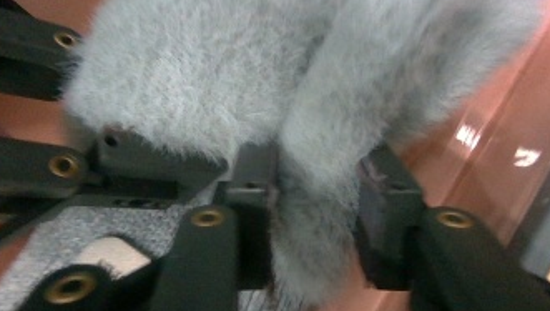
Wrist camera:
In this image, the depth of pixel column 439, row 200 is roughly 14.9 cm.
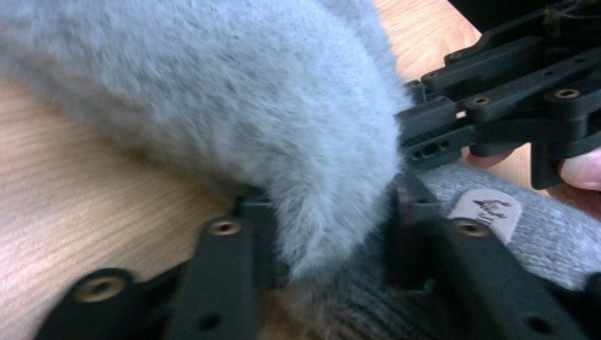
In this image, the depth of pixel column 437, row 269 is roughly 7.0 cm.
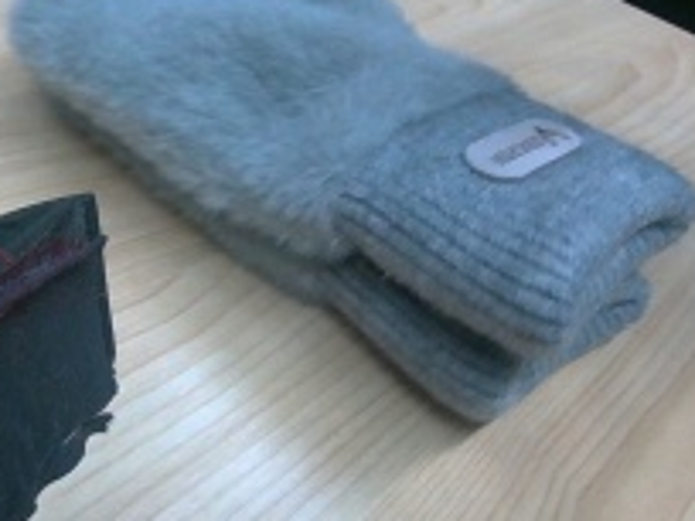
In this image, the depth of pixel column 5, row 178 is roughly 23.6 cm.
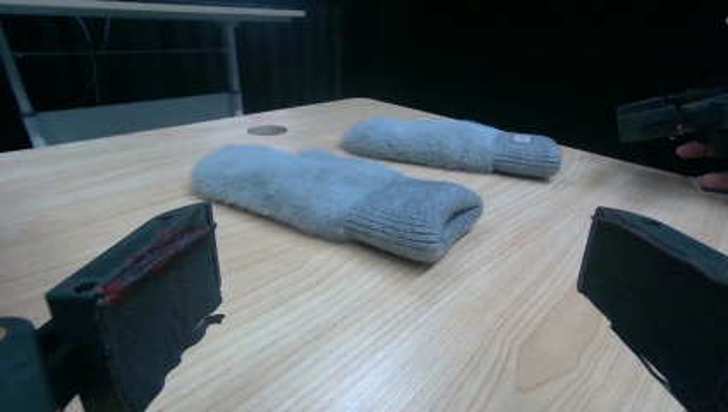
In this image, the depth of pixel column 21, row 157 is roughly 36.2 cm.
